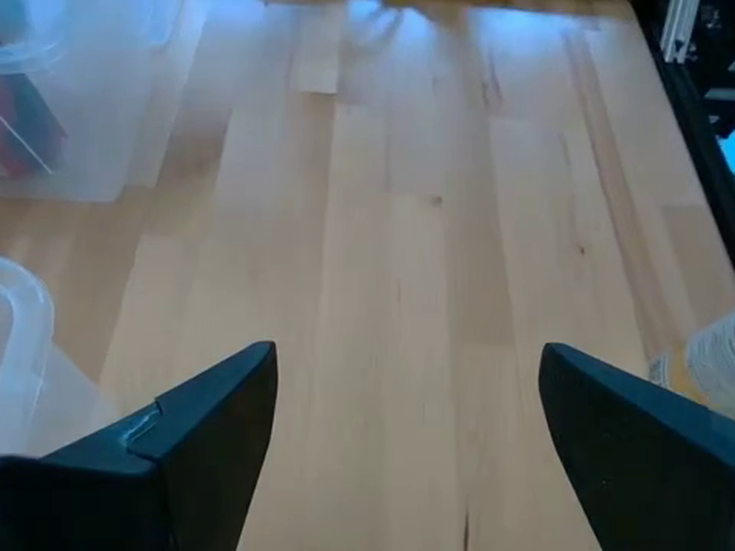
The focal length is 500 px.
Prompt: Ranking the point at (x=32, y=227) and the point at (x=555, y=100) by distance from the camera, which comes out farther?
Response: the point at (x=555, y=100)

Prompt: Length of the straight line joining the point at (x=91, y=92) and the point at (x=158, y=136)? A rough figure will do. Don't use digits.
Response: sixty-eight millimetres

Prompt: Check which of the point at (x=158, y=136) and the point at (x=499, y=329) is farther from the camera.
Response: the point at (x=158, y=136)

